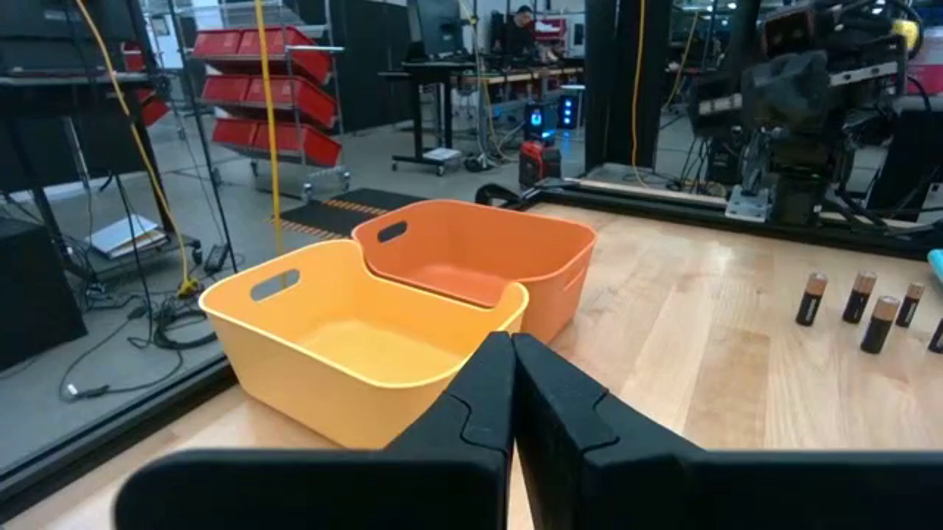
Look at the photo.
sideways alignment to the orange bin at (453, 248): left 0.037 metres
sideways alignment to the small battery at (817, 281): right 0.292 metres
the small battery at (817, 281) along-axis offset from the gripper tips: 0.296 metres
forward reach from the fingertips to the orange bin at (453, 248): 0.412 metres
